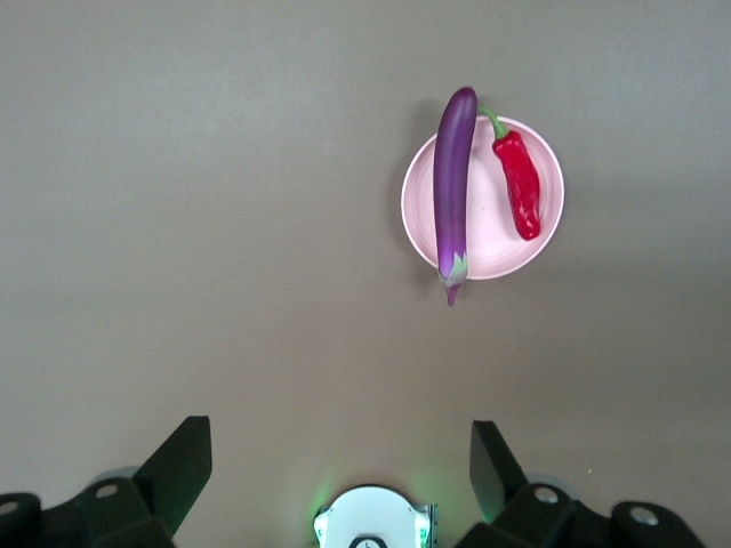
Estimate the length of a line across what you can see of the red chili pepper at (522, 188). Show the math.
Real size ≈ 14.1 cm
Edges: (503, 124), (537, 236)
Size in pixels = √((537 − 503)² + (236 − 124)²) = 117 px
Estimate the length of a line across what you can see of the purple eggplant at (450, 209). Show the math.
Real size ≈ 23.1 cm
Edges: (446, 290), (458, 90)
Size in pixels = √((458 − 446)² + (290 − 90)²) = 200 px
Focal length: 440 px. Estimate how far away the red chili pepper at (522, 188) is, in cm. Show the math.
Distance from the camera = focal length × real size ÷ size in pixels = 440 × 14.1 ÷ 117 = 53.0 cm
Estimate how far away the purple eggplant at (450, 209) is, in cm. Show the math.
Distance from the camera = focal length × real size ÷ size in pixels = 440 × 23.1 ÷ 200 = 50.8 cm
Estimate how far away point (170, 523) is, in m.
0.12
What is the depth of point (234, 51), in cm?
52.8
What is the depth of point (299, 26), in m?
0.52
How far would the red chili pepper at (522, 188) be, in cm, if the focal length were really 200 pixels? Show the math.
Distance from the camera = focal length × real size ÷ size in pixels = 200 × 14.1 ÷ 117 = 24.1 cm
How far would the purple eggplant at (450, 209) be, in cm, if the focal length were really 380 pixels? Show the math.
Distance from the camera = focal length × real size ÷ size in pixels = 380 × 23.1 ÷ 200 = 43.9 cm
